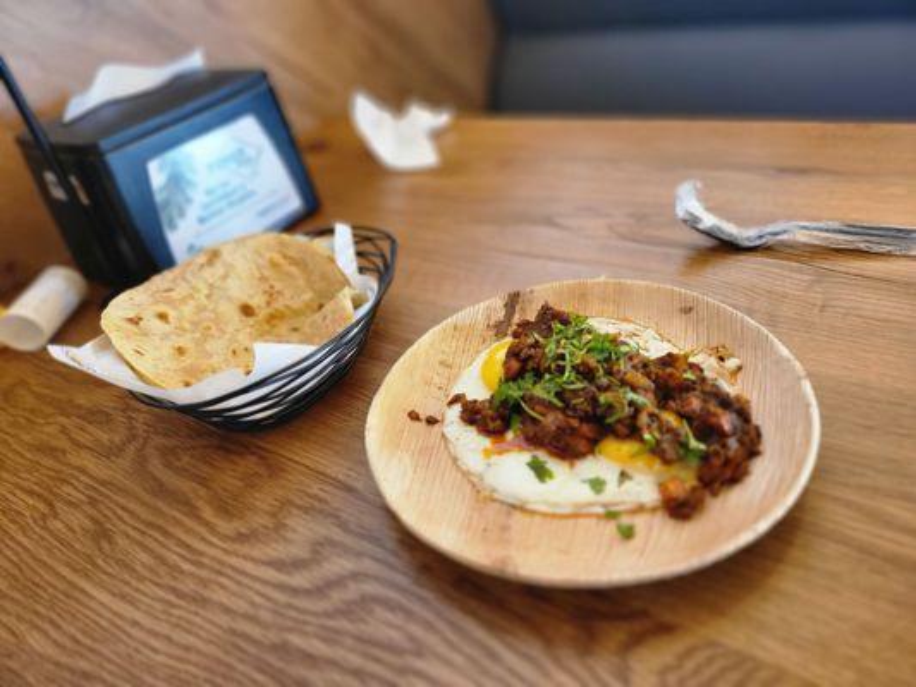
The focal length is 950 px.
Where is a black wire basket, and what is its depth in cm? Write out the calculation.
Location: (313, 364)
Edges: (217, 426), (396, 258)
Size in pixels = sqrt((396 - 217)^2 + (426 - 258)^2) = 245 px
Actual size ≈ 15.5 cm
Depth = focal length * actual size / size in pixels = 950 * 15.5 / 245 = 60.1 cm
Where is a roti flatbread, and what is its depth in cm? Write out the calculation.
Location: (227, 308)
Edges: (112, 342), (342, 273)
Size in pixels = sqrt((342 - 112)^2 + (342 - 273)^2) = 240 px
Actual size ≈ 17.1 cm
Depth = focal length * actual size / size in pixels = 950 * 17.1 / 240 = 67.7 cm
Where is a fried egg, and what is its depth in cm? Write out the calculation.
Location: (547, 471)
Edges: (444, 430), (693, 473)
Size in pixels = sqrt((693 - 444)^2 + (473 - 430)^2) = 253 px
Actual size ≈ 13.8 cm
Depth = focal length * actual size / size in pixels = 950 * 13.8 / 253 = 51.8 cm
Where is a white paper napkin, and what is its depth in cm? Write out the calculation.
Location: (220, 382)
Edges: (59, 361), (375, 296)
Size in pixels = sqrt((375 - 59)^2 + (361 - 296)^2) = 323 px
Actual size ≈ 20.0 cm
Depth = focal length * actual size / size in pixels = 950 * 20.0 / 323 = 58.8 cm
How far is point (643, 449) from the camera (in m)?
0.514
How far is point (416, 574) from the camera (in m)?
0.511
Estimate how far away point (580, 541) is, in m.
0.483
